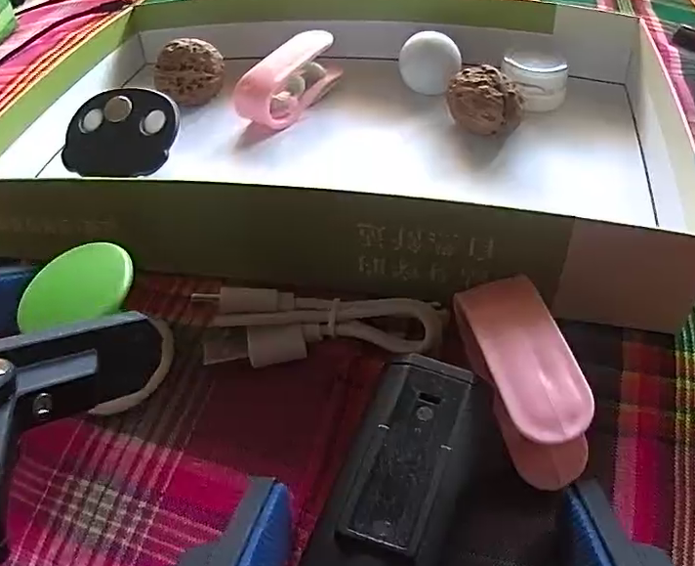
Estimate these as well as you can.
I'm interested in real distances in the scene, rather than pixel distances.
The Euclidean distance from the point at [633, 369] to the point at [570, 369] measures 3.8 cm.
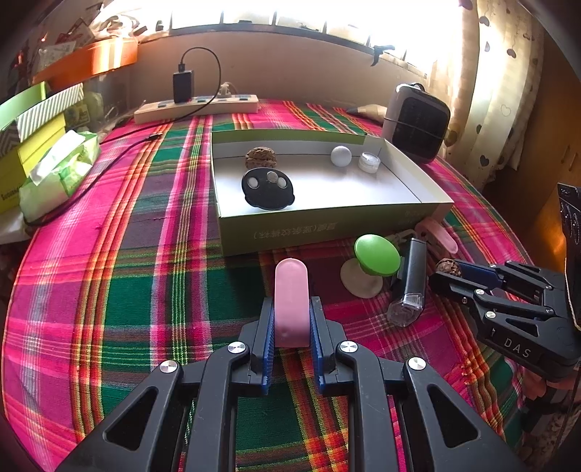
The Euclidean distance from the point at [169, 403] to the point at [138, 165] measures 26.7 cm.
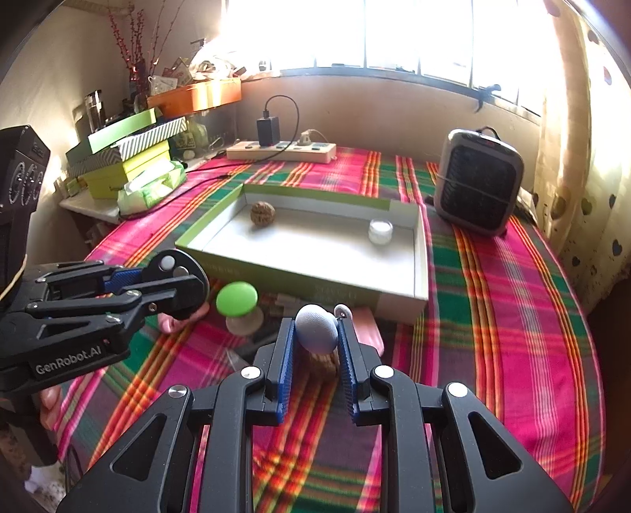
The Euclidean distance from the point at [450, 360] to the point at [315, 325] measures 13.2 cm.
